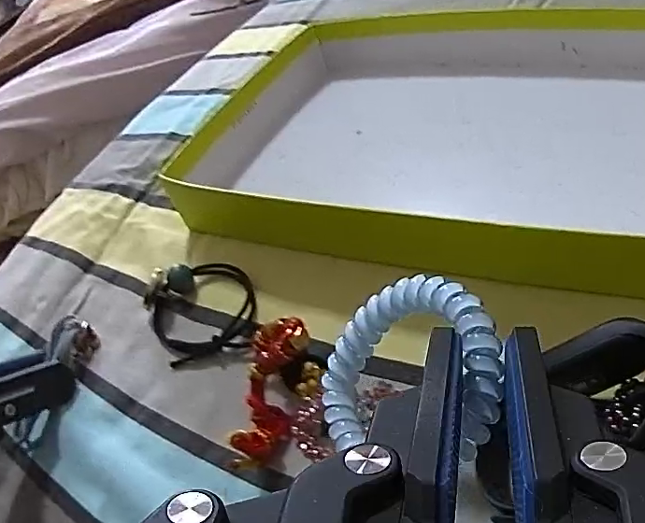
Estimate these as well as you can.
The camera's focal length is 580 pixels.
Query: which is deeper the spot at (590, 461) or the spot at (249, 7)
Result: The spot at (249, 7), it's more distant.
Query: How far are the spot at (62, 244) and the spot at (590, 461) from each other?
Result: It comes to 322 millimetres.
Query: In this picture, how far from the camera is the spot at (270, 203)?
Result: The depth is 226 millimetres.
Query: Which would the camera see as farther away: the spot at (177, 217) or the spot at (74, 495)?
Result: It's the spot at (177, 217).
